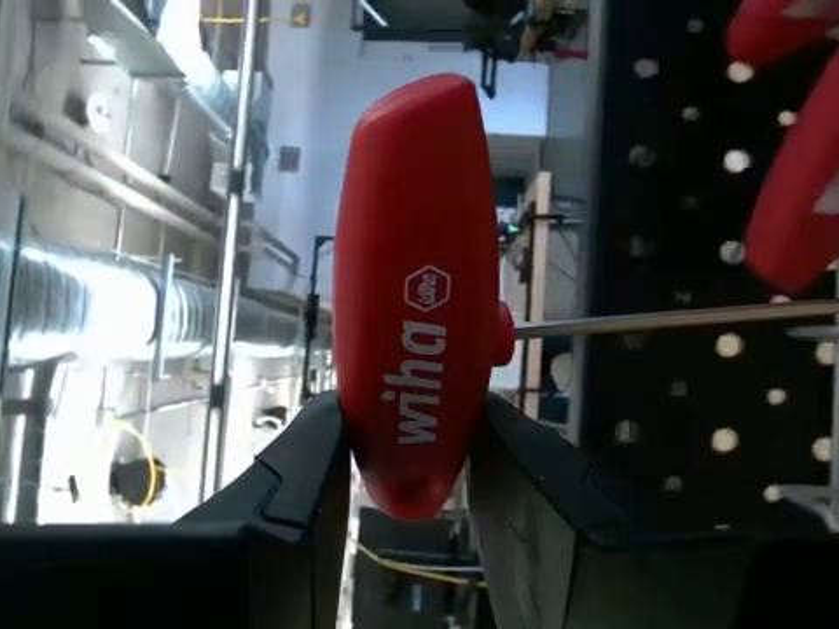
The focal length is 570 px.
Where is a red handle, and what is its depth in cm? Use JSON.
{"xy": [416, 343], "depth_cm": 8.7}
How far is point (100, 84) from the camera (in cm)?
341.0
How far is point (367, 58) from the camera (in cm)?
468.9
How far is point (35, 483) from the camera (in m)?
2.70
